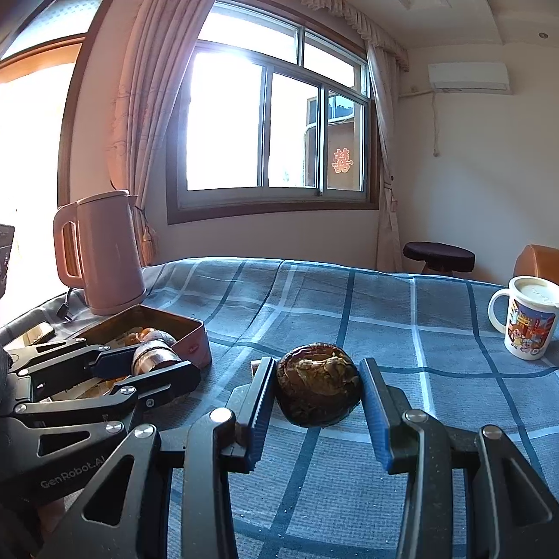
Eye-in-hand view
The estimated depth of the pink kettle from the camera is 39cm.
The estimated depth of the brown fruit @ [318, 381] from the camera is 10cm.
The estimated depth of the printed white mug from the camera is 25cm.
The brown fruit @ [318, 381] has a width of 4cm.
